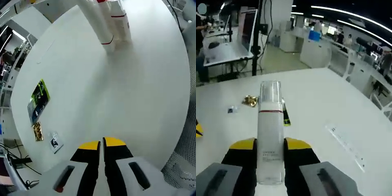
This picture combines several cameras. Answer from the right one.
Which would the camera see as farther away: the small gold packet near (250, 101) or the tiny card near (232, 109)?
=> the small gold packet
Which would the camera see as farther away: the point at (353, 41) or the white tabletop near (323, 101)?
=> the point at (353, 41)
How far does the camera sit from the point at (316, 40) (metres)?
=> 2.599 m
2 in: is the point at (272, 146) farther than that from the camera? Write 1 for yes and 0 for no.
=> 1
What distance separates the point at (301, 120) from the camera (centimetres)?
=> 43.0 cm
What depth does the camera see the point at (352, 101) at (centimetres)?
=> 65.7 cm
